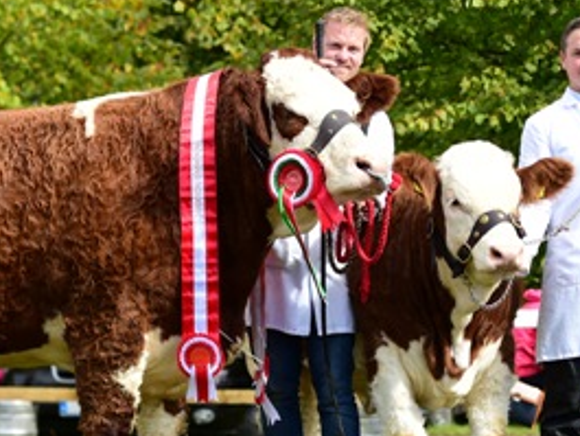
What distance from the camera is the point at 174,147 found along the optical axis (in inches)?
303

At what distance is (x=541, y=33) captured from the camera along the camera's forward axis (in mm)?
16378

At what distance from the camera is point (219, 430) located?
15.4 metres

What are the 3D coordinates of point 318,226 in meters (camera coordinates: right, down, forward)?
(0.12, 0.04, 7.66)

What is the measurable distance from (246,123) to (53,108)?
1.01 m

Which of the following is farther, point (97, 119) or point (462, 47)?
point (462, 47)

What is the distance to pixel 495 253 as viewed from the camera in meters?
7.16

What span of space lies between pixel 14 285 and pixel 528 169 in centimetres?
228

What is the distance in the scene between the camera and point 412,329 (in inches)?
302

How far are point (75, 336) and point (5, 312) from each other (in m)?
0.38

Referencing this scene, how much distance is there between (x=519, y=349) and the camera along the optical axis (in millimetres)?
12336

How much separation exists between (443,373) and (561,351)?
1.71 ft

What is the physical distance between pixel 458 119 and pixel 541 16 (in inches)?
61.9

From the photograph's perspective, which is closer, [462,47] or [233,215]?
[233,215]

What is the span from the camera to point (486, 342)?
302 inches

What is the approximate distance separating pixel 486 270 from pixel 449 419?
40.3 feet

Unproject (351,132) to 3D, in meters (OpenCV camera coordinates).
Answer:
(0.25, -0.35, 7.36)

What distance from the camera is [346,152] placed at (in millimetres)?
7307

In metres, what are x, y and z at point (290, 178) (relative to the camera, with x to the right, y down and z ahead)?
(0.00, -0.16, 7.36)

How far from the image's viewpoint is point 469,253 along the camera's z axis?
7348mm

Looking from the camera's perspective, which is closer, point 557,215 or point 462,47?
point 557,215
